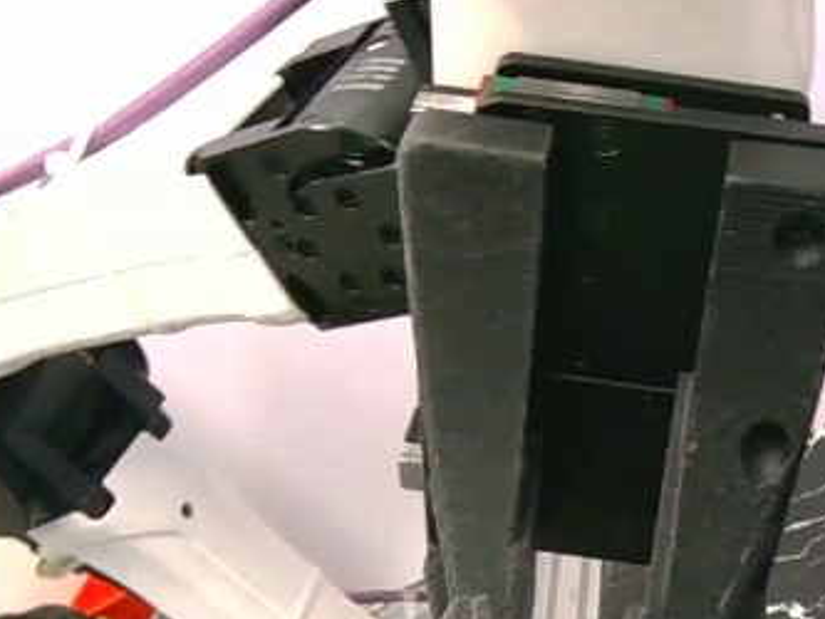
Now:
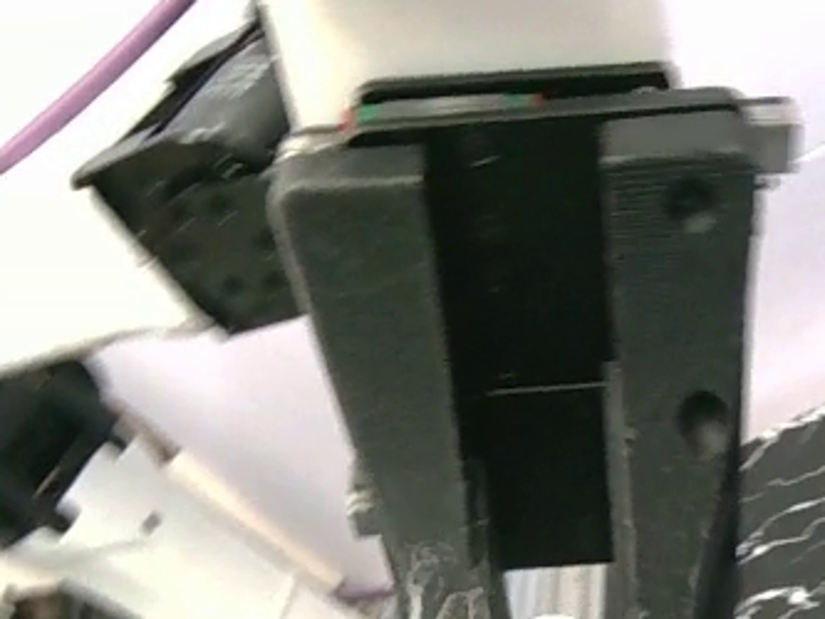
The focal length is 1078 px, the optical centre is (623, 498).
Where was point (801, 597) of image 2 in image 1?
[799, 613]
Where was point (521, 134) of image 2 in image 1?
moved
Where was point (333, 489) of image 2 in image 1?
[330, 503]
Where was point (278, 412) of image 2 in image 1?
[280, 424]
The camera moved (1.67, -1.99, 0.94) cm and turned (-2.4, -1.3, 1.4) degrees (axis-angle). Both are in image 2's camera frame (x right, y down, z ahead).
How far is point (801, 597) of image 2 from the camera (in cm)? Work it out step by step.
In image 1: (799, 613)
Lens distortion: small
With the camera's turn undone = (799, 613) rotated by (2.4, 1.3, -1.4) degrees = (826, 563)
Parallax in y = 563 − 597 = -34 px
Pixels from centre = 563 − 498 = 65 px
Depth = (focal length × move down − pixels from centre × move ahead) / parallax = (1078 × (-1.99) − 65 × 0.94) / (-34) = (-2145.22 − 61.1) / (-34) = -2206.32 / (-34) = 64.9 cm
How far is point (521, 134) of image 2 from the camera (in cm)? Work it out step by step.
In image 1: it moved, so can't triangulate
Estimated depth ≈ 15.6 cm
